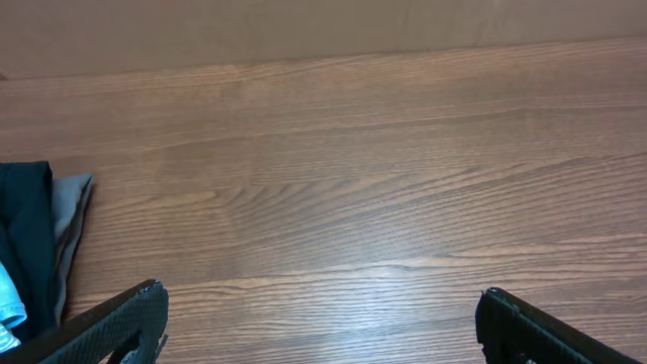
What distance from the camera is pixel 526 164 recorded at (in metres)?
0.476

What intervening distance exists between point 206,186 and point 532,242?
43.4 cm

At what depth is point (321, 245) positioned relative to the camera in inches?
16.16

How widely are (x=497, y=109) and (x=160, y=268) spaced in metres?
0.544

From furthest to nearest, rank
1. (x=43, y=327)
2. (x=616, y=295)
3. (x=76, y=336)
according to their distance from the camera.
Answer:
(x=616, y=295)
(x=43, y=327)
(x=76, y=336)

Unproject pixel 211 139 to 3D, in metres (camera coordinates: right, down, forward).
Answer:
(-0.170, -0.066, 0.491)

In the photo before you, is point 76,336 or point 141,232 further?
point 141,232

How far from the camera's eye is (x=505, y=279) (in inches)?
15.42

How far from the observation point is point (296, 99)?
534mm

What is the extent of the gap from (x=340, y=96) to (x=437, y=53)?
0.211m

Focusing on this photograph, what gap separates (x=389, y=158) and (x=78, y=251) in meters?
0.424

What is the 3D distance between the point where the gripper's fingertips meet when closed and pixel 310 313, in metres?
0.297

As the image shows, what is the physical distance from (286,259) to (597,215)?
41.7cm

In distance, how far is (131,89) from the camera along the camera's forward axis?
0.541m

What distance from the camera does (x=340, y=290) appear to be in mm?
383

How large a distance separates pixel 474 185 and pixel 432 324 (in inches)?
7.88

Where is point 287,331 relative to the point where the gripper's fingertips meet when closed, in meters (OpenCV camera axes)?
(-0.040, 0.129, 0.265)

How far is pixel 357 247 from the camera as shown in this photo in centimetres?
41.0

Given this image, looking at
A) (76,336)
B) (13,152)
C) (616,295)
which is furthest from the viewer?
(13,152)

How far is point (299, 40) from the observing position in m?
0.558

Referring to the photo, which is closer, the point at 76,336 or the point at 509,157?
the point at 76,336

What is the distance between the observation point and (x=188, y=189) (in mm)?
448

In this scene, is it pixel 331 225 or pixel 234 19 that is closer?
pixel 331 225

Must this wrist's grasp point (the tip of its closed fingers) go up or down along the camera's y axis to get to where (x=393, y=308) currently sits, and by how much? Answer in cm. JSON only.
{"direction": "down", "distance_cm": 10.9}

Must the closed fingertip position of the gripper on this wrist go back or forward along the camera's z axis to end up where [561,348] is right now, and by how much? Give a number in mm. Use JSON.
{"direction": "back", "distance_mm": 32}

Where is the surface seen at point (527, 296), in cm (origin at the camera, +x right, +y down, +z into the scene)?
(23.7, 13.3, 38.2)

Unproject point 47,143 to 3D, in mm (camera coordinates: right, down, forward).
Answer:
(-415, -60, 484)
